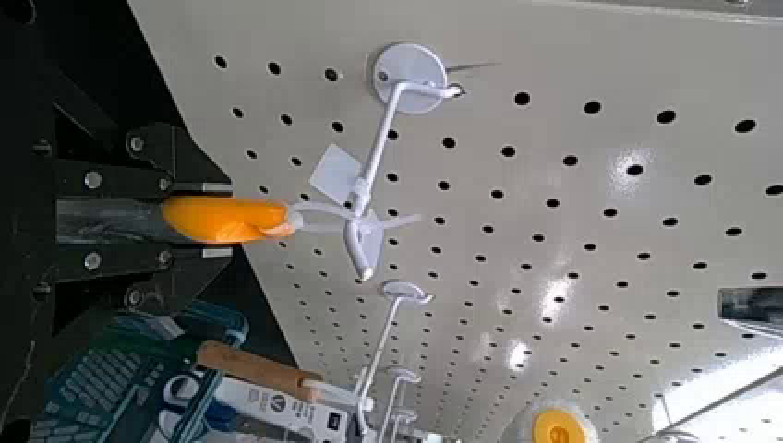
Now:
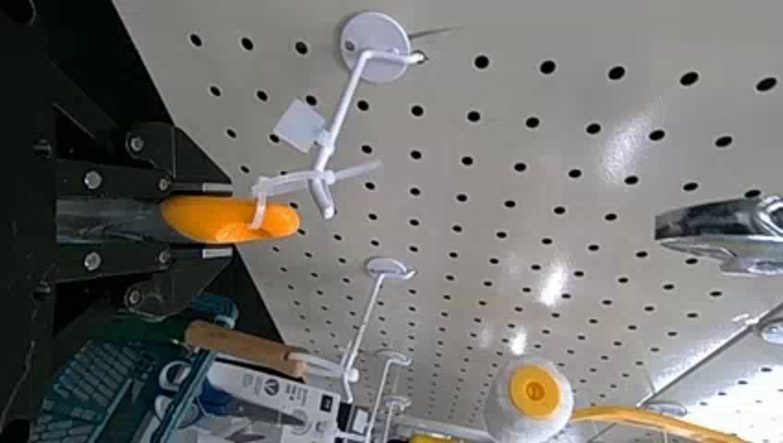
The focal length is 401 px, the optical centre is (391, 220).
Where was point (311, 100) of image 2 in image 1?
[337, 127]
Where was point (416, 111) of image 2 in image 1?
[447, 143]
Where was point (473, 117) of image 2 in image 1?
[508, 152]
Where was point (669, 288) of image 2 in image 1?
[698, 328]
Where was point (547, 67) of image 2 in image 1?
[592, 107]
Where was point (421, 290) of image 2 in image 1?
[437, 314]
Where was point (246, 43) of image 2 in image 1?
[273, 67]
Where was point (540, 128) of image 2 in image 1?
[577, 166]
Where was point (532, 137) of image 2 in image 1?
[569, 175]
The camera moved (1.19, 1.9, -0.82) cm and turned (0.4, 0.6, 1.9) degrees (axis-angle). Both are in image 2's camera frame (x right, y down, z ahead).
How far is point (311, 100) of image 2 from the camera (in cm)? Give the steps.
Match in image 1: (337, 127)
Lens distortion: small
Corrected for the turn = (337, 127) rotated by (-0.4, -0.6, -1.9) degrees = (330, 132)
Parallax in y = 132 - 100 = 32 px
Pixels from centre = 132 - 220 = -88 px
Depth = (focal length * move down - pixels from centre * move ahead) / parallax = (401 * 1.9 - (-88) * (-0.82)) / 32 = (761.9 - 72.16) / 32 = 689.74 / 32 = 21.6 cm
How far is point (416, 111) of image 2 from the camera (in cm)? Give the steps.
Match in image 1: (447, 143)
Lens distortion: small
Corrected for the turn = (447, 143) rotated by (-0.4, -0.6, -1.9) degrees = (440, 144)
Parallax in y = 144 - 111 = 33 px
Pixels from centre = 144 - 220 = -76 px
Depth = (focal length * move down - pixels from centre * move ahead) / parallax = (401 * 1.9 - (-76) * (-0.82)) / 33 = (761.9 - 62.32) / 33 = 699.58 / 33 = 21.2 cm
